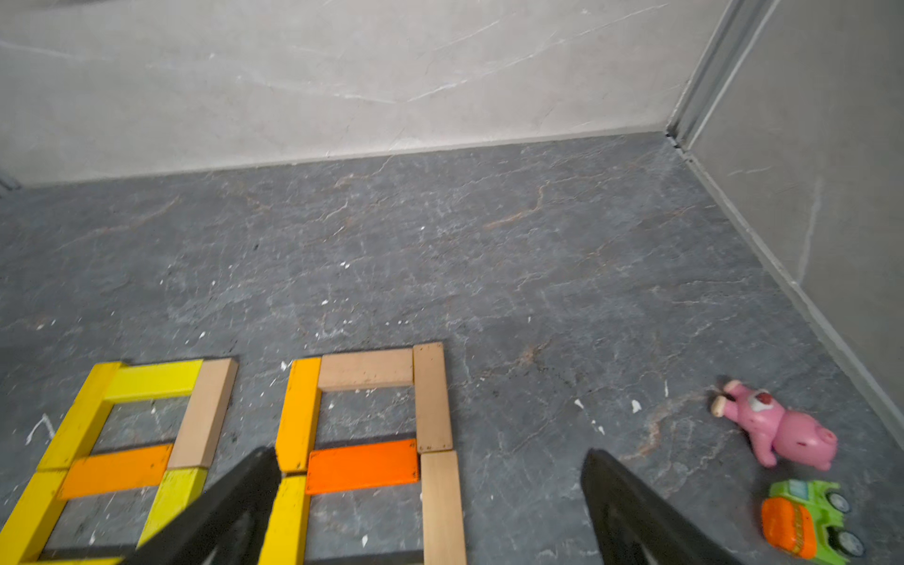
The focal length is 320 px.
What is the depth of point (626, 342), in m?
0.311
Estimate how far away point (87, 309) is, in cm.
38.3
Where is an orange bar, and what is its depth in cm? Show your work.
Pixel: (375, 465)
Opposite edges: (307, 473), (417, 460)
Span in pixels = sqrt((417 - 307)^2 + (473 - 460)^2) = 111 px
True span: about 8.9 cm
Depth = focal length * true span / span in pixels = 320 * 8.9 / 111 = 25.7 cm
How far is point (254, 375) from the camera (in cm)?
32.0
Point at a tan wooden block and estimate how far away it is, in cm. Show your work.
Pixel: (365, 369)
Opposite edges: (319, 373), (412, 366)
Span in pixels = sqrt((412 - 319)^2 + (373 - 366)^2) = 93 px
True span: about 8.8 cm
Depth = focal length * true span / span in pixels = 320 * 8.8 / 93 = 30.3 cm
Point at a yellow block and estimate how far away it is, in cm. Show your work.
Pixel: (167, 379)
Opposite edges: (108, 387), (197, 377)
Span in pixels = sqrt((197 - 108)^2 + (387 - 377)^2) = 90 px
True span: about 8.9 cm
Depth = focal length * true span / span in pixels = 320 * 8.9 / 90 = 31.6 cm
